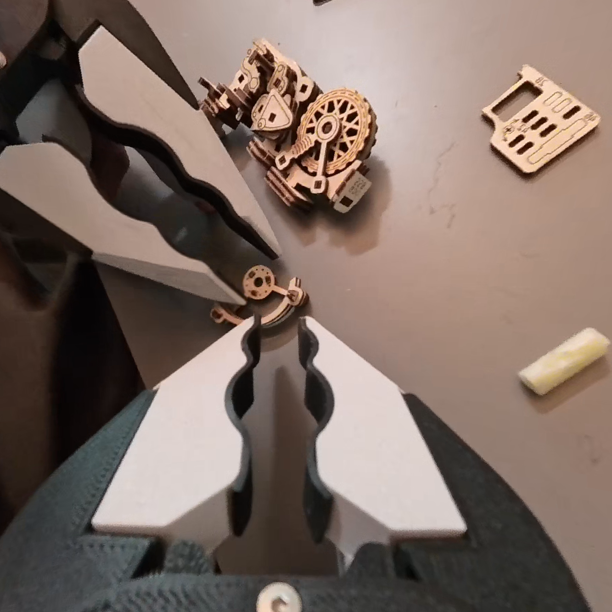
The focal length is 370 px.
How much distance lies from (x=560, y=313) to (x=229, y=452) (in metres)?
0.12

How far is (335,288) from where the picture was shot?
0.17 m

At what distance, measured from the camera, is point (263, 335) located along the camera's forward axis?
172mm

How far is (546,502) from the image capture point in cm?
12.0

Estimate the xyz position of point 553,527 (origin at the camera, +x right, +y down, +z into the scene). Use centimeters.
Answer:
(8.0, 7.3, 11.8)

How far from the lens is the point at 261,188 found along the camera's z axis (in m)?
0.20

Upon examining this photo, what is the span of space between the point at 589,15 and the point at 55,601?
0.24 meters

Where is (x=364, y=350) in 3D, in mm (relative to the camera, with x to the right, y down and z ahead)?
(23, 20, 155)

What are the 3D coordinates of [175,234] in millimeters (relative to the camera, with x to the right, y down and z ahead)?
(-74, -38, 208)

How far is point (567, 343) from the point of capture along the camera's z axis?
127mm

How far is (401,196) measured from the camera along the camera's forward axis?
0.555ft

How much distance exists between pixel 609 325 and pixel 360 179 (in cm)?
10.2

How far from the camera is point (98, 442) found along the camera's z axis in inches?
2.88

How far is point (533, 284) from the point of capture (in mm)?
142

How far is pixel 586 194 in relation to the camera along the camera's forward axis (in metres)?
0.14

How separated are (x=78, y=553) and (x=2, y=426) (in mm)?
169
